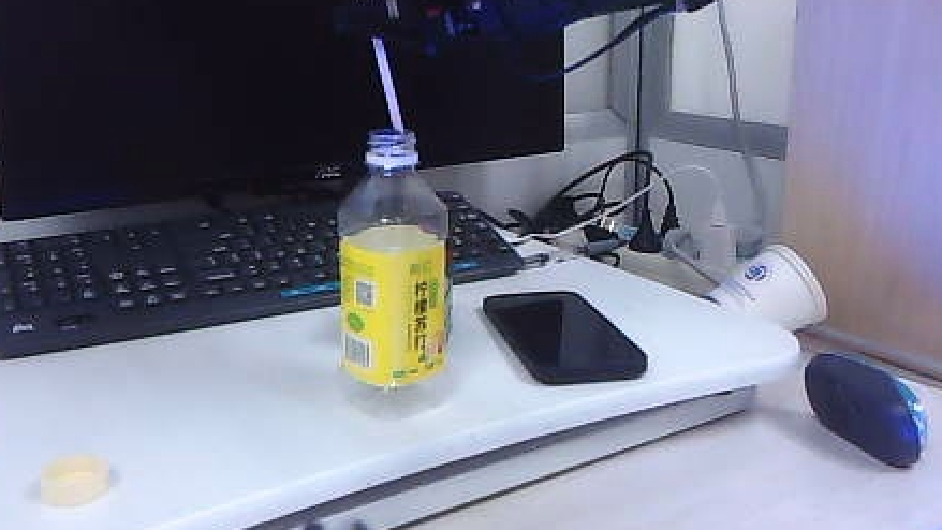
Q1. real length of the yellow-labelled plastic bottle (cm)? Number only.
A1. 15.6

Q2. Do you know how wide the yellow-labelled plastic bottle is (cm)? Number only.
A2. 6.6

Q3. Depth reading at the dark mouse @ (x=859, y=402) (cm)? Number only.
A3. 66.8

